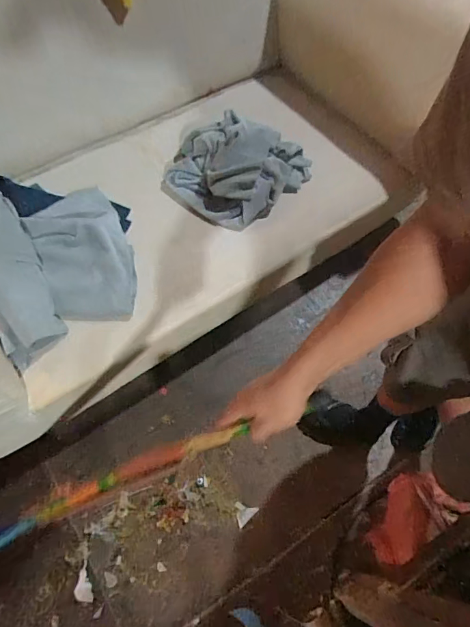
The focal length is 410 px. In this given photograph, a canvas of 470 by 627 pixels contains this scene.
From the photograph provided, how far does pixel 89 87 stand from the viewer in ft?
4.019

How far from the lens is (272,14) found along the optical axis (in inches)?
48.97

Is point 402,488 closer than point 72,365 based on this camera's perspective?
No

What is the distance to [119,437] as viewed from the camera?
1.093 m

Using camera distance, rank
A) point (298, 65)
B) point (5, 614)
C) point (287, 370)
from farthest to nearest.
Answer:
point (298, 65) > point (5, 614) > point (287, 370)

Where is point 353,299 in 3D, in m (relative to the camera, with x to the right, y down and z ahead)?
(0.123, -0.014, 0.434)

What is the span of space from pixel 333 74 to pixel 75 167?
3.006 ft

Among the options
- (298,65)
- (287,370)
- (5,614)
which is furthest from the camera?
(298,65)

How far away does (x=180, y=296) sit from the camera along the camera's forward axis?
1.007 metres

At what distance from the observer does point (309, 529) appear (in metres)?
1.058

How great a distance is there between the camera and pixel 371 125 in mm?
1482

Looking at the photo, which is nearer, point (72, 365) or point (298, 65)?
point (72, 365)

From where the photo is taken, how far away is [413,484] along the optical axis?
40.72 inches

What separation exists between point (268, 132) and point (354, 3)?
60.2cm

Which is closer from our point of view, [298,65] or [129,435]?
[129,435]

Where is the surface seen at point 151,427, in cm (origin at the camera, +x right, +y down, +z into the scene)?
(-22.8, 31.1, 111.3)

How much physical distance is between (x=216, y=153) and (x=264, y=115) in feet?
1.450

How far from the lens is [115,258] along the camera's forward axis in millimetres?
987

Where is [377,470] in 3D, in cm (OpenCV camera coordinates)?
(38.5, 42.5, 112.2)

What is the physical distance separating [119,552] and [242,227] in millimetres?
875

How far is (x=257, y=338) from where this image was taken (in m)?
1.266

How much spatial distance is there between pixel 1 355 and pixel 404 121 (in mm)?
1467

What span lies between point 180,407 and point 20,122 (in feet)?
3.128
